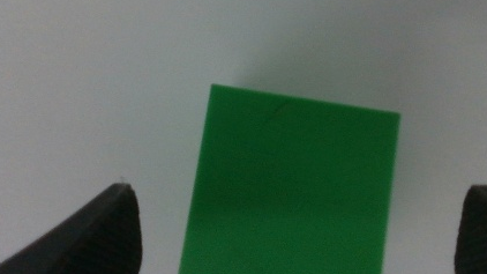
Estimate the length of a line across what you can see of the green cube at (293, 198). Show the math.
Real size ≈ 5.0 cm
Opposite edges: (196, 184), (386, 212)
Size in the image = √((386 - 196)² + (212 - 184)²) = 192 px
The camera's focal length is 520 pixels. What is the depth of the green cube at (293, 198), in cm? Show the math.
Depth = focal length × real size / size in the image = 520 × 5.0 / 192 = 13.5 cm
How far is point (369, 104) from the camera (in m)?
0.180
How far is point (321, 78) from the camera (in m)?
0.180
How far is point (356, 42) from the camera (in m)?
0.181
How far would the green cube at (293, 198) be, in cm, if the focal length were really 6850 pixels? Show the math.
Depth = focal length × real size / size in the image = 6850 × 5.0 / 192 = 178.4 cm
